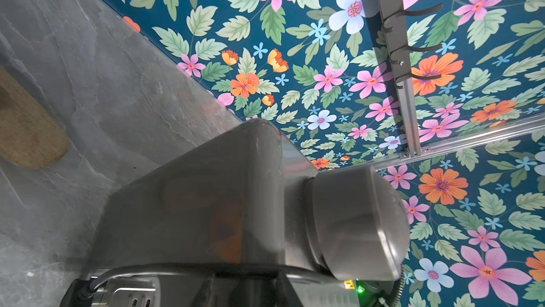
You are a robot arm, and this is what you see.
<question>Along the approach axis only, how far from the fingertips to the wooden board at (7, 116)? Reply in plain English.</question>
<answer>Something like 0.146 meters.</answer>
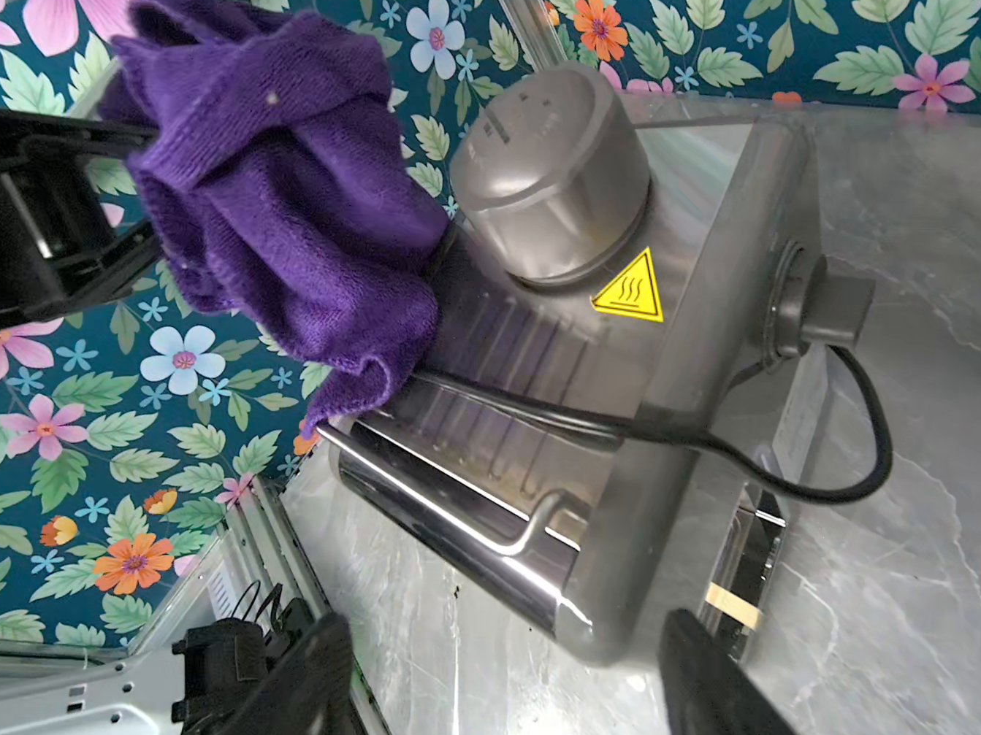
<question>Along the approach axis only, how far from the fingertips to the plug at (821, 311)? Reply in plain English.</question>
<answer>Something like 0.113 meters.</answer>
